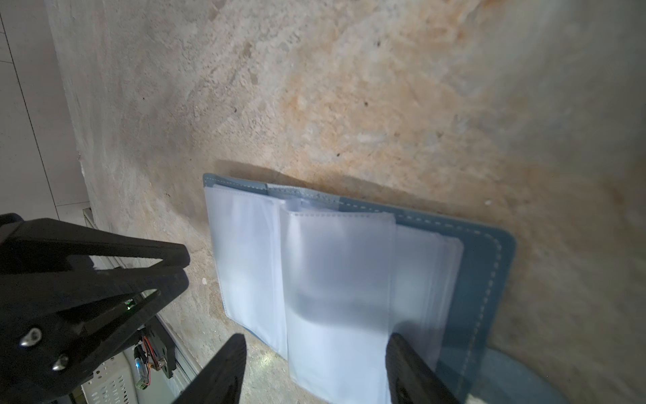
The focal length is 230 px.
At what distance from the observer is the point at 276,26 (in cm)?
10.3

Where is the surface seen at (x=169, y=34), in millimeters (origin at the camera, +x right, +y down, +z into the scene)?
(-97, -118, 155)

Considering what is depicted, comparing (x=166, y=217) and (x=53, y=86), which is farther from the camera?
(x=53, y=86)

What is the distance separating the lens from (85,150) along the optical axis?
37.2 centimetres

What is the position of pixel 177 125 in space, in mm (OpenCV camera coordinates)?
(-104, -67, 176)

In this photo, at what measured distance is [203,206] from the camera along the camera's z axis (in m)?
0.18

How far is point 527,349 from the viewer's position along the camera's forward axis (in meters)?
0.07

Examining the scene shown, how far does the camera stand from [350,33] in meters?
0.09

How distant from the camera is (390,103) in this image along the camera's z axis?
8.2 cm

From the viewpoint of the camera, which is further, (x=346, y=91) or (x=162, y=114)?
(x=162, y=114)

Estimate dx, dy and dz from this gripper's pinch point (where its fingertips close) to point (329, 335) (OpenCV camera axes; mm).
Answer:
(10, 0, 10)

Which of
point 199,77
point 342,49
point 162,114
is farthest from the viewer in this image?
point 162,114

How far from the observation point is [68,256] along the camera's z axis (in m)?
0.13

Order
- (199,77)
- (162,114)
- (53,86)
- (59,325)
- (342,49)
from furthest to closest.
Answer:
(53,86) → (162,114) → (199,77) → (59,325) → (342,49)

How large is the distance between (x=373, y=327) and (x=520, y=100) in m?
0.09

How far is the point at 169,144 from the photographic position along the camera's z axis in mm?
192

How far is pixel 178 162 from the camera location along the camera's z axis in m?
0.19

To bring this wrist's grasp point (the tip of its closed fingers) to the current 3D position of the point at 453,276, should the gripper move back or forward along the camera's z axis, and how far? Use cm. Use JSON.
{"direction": "back", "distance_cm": 1.9}

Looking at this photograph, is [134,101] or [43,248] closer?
[43,248]

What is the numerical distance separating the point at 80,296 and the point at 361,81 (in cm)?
15.2

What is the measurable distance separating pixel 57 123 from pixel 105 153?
23.6cm

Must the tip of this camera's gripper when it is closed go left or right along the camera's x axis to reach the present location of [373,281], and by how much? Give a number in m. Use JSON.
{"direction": "right", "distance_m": 0.026}

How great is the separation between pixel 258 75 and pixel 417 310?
0.12 meters

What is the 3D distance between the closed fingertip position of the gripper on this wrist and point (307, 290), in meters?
0.02

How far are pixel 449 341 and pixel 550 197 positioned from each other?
53 mm

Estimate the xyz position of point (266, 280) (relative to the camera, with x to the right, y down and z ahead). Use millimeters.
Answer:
(-27, 35, 134)
